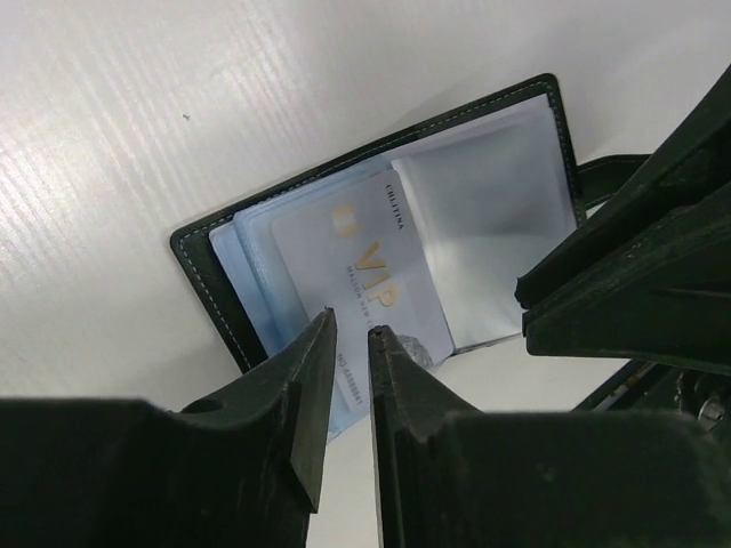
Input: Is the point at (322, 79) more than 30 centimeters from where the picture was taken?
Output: No.
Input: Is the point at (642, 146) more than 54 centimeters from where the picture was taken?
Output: No.
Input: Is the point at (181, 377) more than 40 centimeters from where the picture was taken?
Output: No.
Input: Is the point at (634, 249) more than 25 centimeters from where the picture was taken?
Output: No.
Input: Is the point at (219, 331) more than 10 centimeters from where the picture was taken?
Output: Yes.
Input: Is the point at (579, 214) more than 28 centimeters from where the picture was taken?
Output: No.
